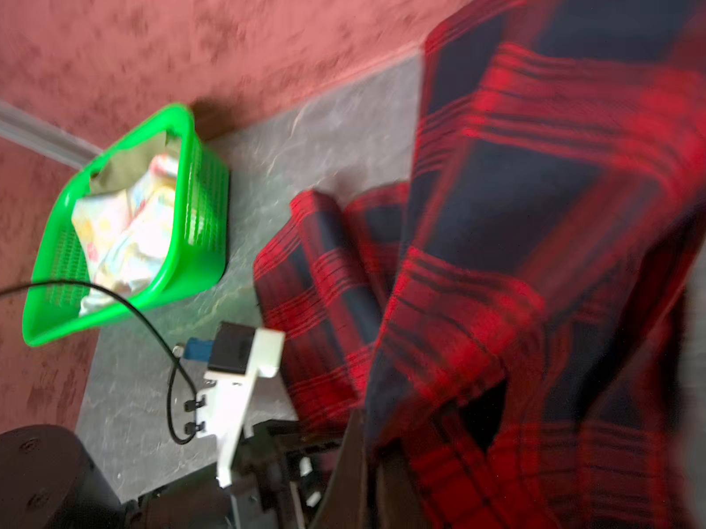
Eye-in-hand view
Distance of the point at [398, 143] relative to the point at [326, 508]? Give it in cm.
Best guess: 33.2 cm.

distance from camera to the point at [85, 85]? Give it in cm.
46.6 cm.

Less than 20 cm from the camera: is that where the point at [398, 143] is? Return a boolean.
False

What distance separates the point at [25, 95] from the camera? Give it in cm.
The depth is 49.0 cm.

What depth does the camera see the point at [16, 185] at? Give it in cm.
The point at [16, 185] sits about 53.8 cm away.

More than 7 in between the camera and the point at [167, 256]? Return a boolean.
True

